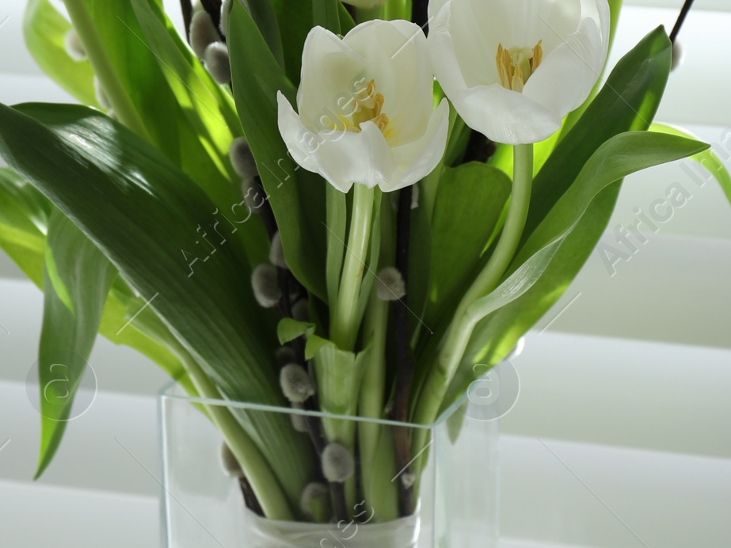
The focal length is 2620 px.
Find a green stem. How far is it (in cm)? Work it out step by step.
Pixel: (480, 289)
Endpoints: (421, 424), (531, 142)
Apparent size = √((531 − 421)² + (424 − 142)²) = 303 px
Real size ≈ 9.6 cm
Depth = focal length × real size / apparent size = 2620 × 9.6 / 303 = 83.0 cm
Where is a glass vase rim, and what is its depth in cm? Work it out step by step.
Pixel: (286, 410)
Endpoints: (157, 395), (465, 407)
Apparent size = √((465 − 157)² + (407 − 395)²) = 308 px
Real size ≈ 10.5 cm
Depth = focal length × real size / apparent size = 2620 × 10.5 / 308 = 89.3 cm
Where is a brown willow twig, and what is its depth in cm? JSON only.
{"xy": [409, 195], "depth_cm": 82.3}
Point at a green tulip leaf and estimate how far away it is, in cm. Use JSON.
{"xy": [185, 89], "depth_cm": 87.2}
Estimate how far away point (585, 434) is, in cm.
104.7
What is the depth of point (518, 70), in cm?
75.8
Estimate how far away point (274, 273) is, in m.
0.83
